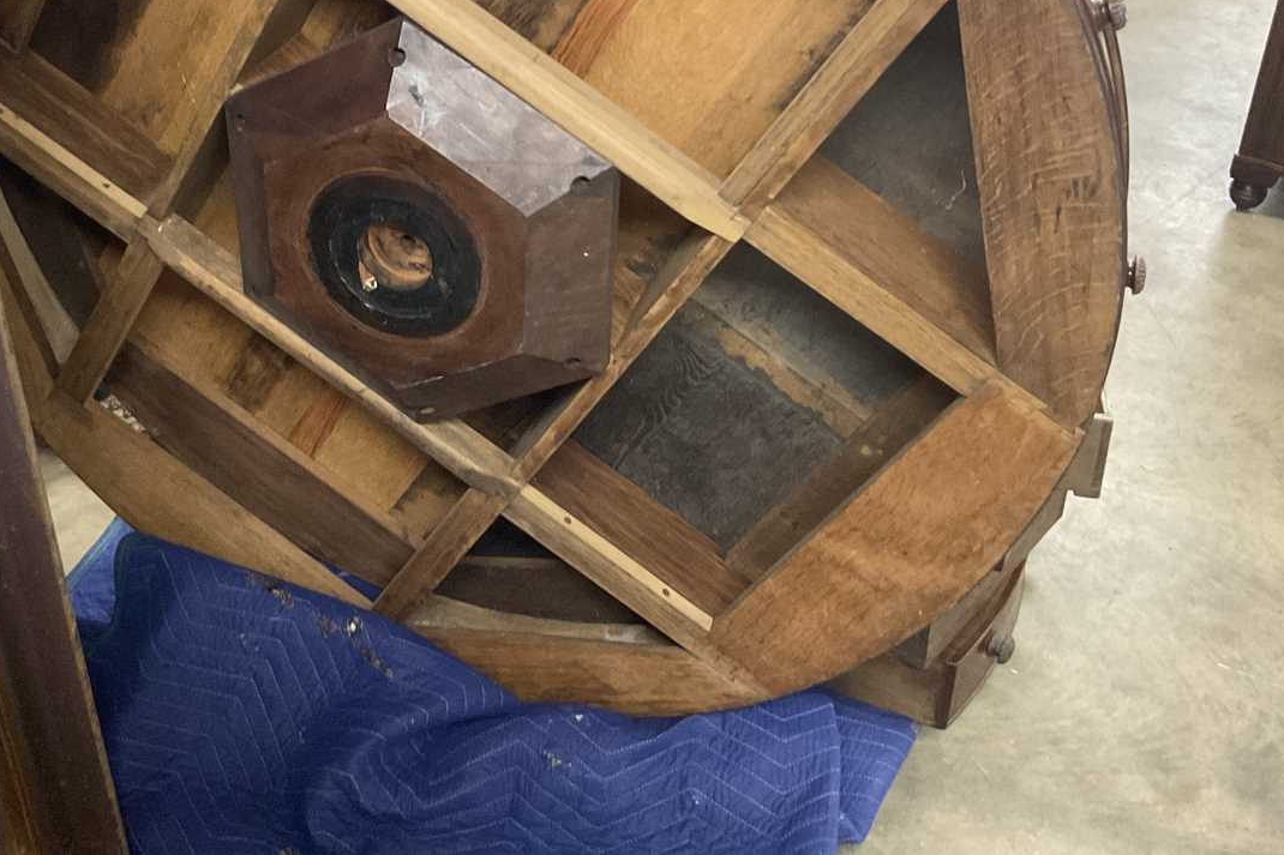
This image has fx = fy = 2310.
Input: Does the black metal ring at pixel <408, 217> measure wider than 0.4 ft across? Yes or no?
Output: Yes
Input: How far is the black metal ring at pixel <408, 217> from me, looking through this camera? Measure in feet.
Output: About 7.1 ft
Input: What size is the hexagonal pedestal block at pixel <426, 222> along its longest edge? Measure in feet.
Output: About 1.4 ft
Input: Quick one: depth of the hexagonal pedestal block at pixel <426, 222>? Measure in feet.
Output: About 7.1 ft
